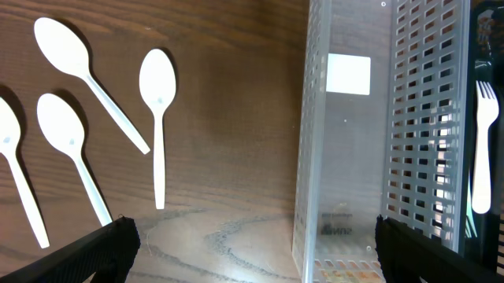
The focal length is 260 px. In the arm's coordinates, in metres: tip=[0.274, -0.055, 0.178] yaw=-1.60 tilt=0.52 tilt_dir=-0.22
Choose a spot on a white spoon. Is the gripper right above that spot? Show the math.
White spoon: pixel (158, 83)
Where the gripper would land: (233, 180)
Offset right in the image ~ -0.082 m
Offset up in the image ~ 0.105 m
Image right, in the arm's axes = (cos(yaw), sin(yaw)) = (cos(-1.60), sin(-1.60)) = (-0.029, -1.000)
Image up, in the arm's axes = (-sin(yaw), cos(yaw)) = (1.000, -0.029)
Move = offset right * image right + offset up * image up = -0.082 * (-0.029, -1.000) + 0.105 * (1.000, -0.029) = (0.107, 0.079) m
Target = tip + move = (0.274, -0.055) + (0.107, 0.079) = (0.381, 0.024) m
Length of the move = sqrt(0.107**2 + 0.079**2) = 0.133 m
Lined up (within 0.02 m)? 0.133 >= 0.02, so no
